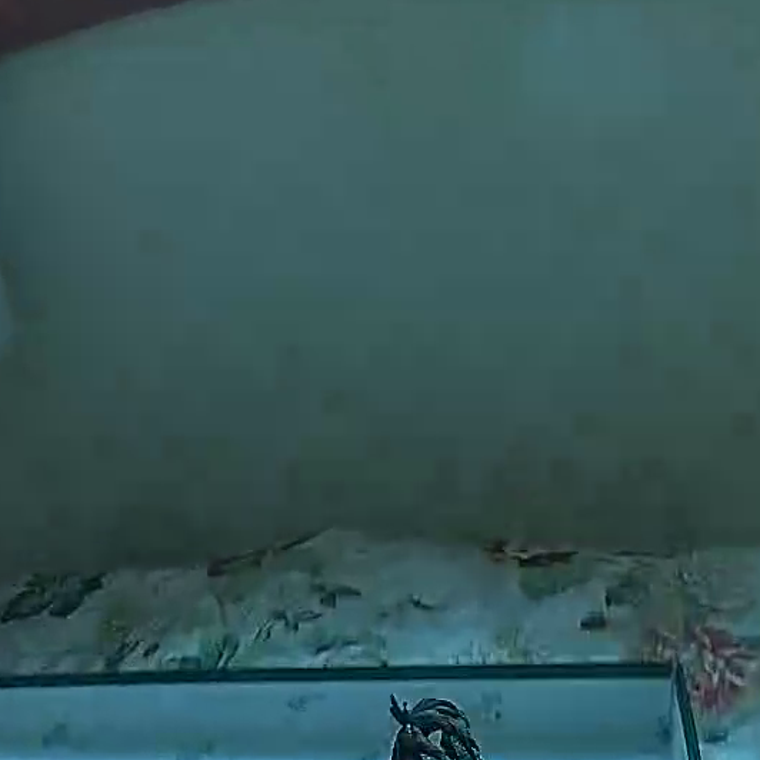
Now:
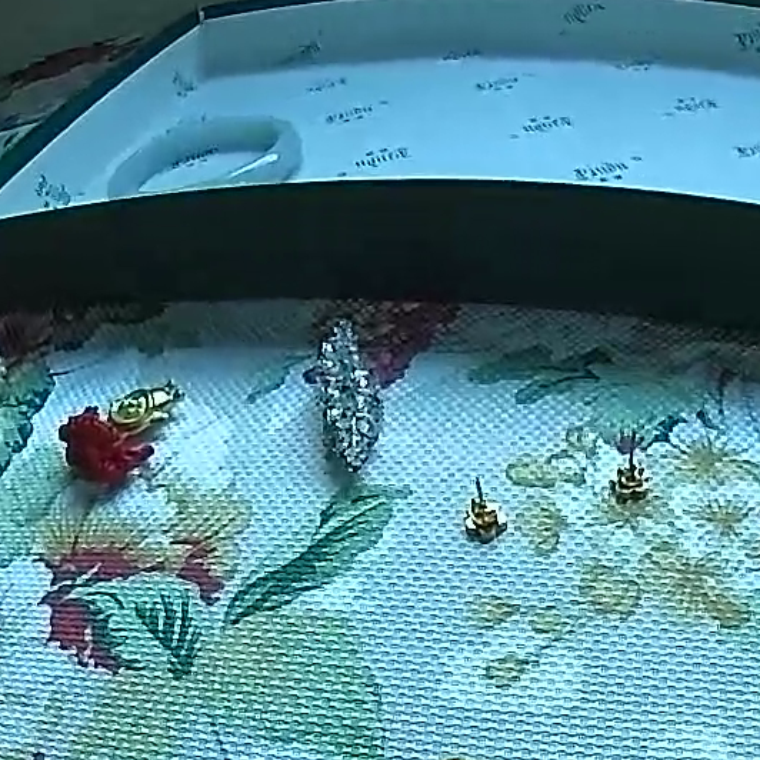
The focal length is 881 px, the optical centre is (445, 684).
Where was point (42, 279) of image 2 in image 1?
out of view
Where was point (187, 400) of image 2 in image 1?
out of view
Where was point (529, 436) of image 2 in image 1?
out of view
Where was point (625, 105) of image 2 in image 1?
out of view
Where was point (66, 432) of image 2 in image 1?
out of view
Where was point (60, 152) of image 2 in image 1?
out of view
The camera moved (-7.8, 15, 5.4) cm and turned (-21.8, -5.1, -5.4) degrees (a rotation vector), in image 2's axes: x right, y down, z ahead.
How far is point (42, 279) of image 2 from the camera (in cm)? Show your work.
Same point in image 1: out of view, so can't triangulate
Depth ≈ 22.2 cm
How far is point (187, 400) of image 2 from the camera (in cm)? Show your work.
Same point in image 1: out of view, so can't triangulate
Depth ≈ 19.9 cm
